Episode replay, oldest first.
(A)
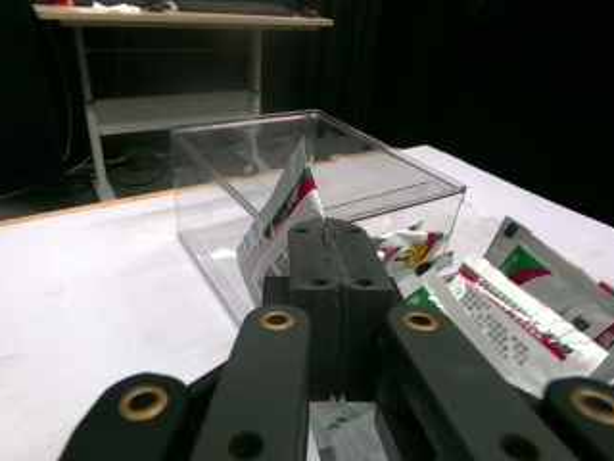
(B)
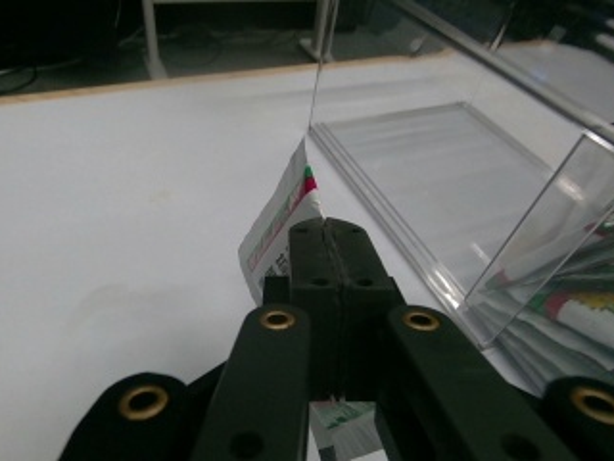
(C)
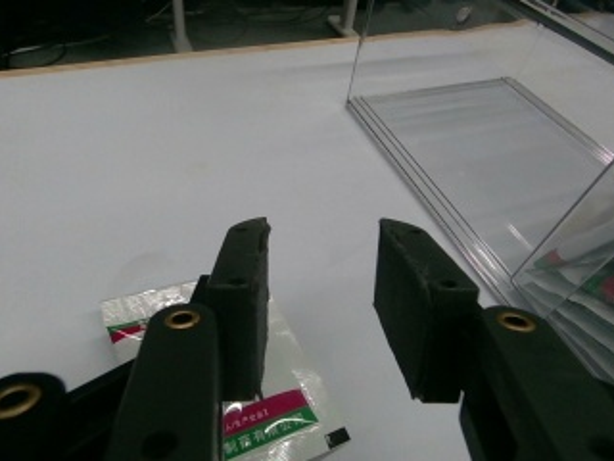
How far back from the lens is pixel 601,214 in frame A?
106.2 cm
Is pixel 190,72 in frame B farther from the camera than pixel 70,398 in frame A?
yes
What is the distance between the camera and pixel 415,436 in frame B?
6.7 cm
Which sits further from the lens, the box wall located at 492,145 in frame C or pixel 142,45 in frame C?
pixel 142,45 in frame C
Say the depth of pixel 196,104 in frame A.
174.9 cm
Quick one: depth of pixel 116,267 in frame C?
18.6 cm
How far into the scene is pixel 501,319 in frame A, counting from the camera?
19.8 cm
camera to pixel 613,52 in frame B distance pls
25.5 cm
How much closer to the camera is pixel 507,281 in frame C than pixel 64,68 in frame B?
125.0 cm
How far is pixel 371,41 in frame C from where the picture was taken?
24.8 cm
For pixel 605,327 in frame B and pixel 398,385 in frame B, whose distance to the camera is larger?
pixel 605,327 in frame B
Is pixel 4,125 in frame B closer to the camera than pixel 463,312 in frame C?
no
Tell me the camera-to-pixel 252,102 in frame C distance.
28.4 cm
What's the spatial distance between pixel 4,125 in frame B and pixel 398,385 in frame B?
30.1 cm
